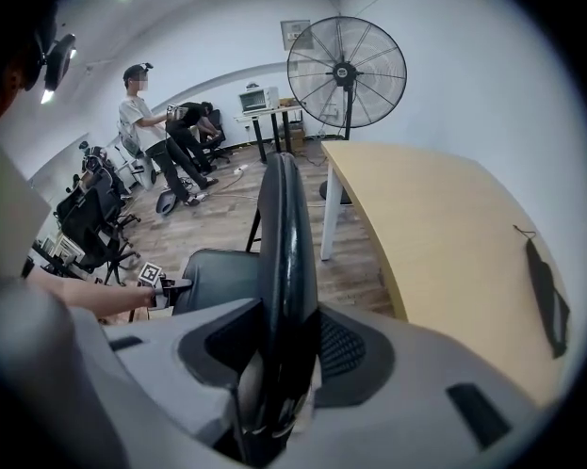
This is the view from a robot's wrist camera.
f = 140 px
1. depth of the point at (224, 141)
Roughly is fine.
254 centimetres
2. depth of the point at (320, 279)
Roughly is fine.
94 centimetres
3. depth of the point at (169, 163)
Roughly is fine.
123 centimetres
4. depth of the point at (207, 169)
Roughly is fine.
205 centimetres
